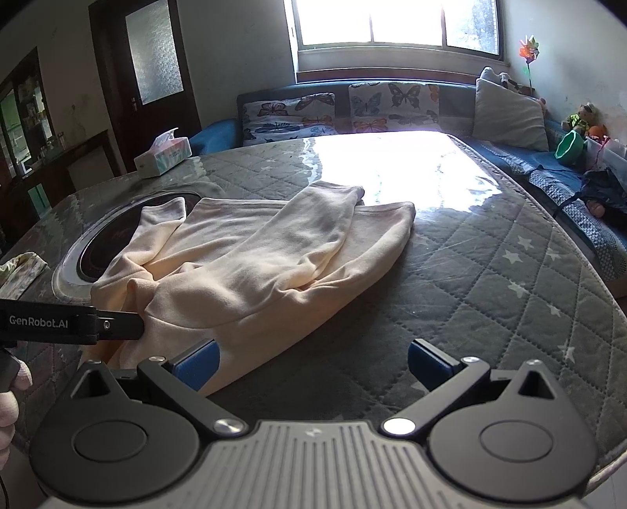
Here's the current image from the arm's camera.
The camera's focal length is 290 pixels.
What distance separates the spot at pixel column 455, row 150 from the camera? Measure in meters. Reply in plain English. Measured from the camera, the spot at pixel column 455, row 150 is 0.496 m away.
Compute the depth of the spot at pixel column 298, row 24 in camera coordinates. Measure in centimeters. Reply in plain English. Along the camera's viewing axis, the spot at pixel column 298, row 24 is 193.0 cm out.
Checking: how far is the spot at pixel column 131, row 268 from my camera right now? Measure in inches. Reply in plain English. Measured from the camera, the spot at pixel column 131, row 268 is 8.8 in away.
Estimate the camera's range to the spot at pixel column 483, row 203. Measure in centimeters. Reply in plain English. The depth of the spot at pixel column 483, row 203 is 33.1 cm.
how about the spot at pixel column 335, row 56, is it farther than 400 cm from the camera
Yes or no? No.
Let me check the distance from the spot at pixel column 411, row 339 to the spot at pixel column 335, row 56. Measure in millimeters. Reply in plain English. In the real scene, the spot at pixel column 411, row 339 and the spot at pixel column 335, row 56 are separated by 2652 mm, point to point.
